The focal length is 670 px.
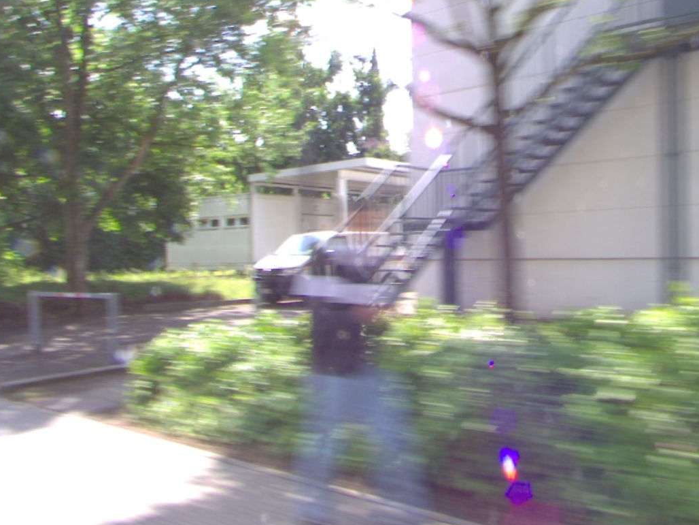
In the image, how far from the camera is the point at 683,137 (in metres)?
8.65

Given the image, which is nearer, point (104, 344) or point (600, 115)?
point (600, 115)

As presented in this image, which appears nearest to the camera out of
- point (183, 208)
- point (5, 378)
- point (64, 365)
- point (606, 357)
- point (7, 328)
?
point (606, 357)

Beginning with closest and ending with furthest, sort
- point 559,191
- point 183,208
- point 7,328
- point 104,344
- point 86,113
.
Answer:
1. point 559,191
2. point 104,344
3. point 7,328
4. point 86,113
5. point 183,208

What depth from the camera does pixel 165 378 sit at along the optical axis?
6.38 metres

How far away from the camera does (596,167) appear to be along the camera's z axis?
10.2 m

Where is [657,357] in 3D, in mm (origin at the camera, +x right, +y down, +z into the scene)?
(1777, 530, 3628)

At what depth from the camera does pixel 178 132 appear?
1672 cm

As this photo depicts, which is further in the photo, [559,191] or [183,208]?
[183,208]

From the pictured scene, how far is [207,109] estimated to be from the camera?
17432mm

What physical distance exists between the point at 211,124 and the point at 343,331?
1607 cm

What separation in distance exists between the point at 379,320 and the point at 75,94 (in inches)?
565

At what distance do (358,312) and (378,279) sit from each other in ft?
1.10

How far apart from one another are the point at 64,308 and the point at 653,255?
41.6ft

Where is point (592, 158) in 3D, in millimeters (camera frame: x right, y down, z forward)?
(3897, -1602, 10236)

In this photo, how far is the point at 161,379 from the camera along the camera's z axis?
21.8 feet

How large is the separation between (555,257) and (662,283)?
185 cm

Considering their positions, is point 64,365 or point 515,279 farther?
point 64,365

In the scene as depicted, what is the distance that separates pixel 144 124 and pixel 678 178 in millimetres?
13560

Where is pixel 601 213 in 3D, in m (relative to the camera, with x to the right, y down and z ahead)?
(4.02, -0.75, 10.18)

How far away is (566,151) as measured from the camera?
10.6 m

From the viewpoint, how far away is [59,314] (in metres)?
15.9

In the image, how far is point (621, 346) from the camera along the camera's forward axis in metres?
4.36
